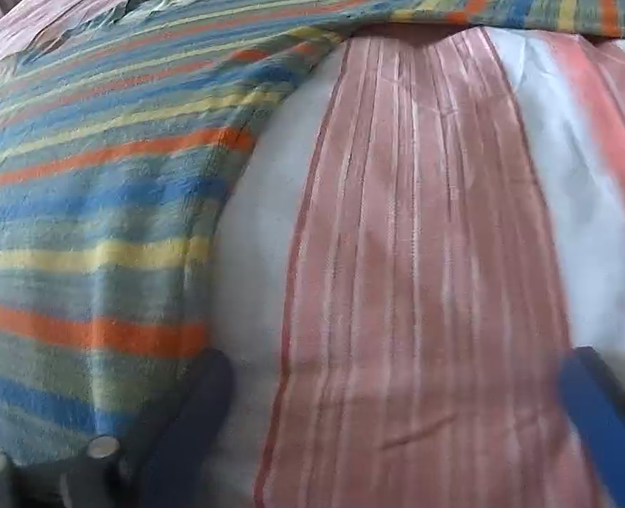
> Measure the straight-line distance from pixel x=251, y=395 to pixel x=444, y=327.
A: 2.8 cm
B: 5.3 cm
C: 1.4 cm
B
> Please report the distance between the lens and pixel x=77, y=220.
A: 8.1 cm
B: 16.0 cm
B
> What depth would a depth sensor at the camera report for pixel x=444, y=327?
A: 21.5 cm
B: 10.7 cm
B
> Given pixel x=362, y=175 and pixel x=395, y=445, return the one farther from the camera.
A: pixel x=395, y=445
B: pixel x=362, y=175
B
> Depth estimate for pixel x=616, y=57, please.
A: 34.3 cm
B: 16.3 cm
B
